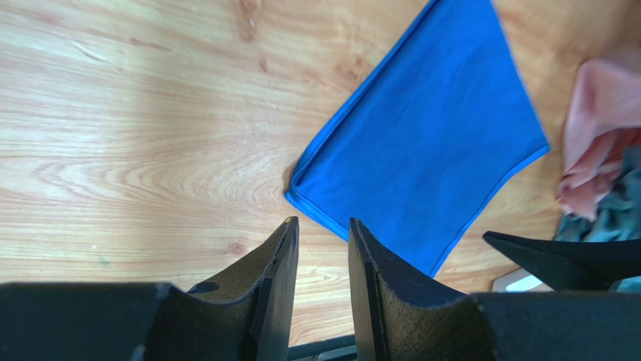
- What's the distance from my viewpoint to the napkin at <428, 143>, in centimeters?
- In this image, the depth of the napkin at <428, 143> is roughly 32.4 cm.
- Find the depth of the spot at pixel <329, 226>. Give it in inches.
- From the viewpoint of this photo, the spot at pixel <329, 226> is 11.7 in away.
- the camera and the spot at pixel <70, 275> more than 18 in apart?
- No
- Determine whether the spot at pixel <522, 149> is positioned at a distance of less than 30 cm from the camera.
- No
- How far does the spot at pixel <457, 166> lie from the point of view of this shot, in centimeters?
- The spot at pixel <457, 166> sits 35.8 cm from the camera.
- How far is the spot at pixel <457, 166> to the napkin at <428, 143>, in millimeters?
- The Euclidean distance from the spot at pixel <457, 166> to the napkin at <428, 143> measures 59 mm.
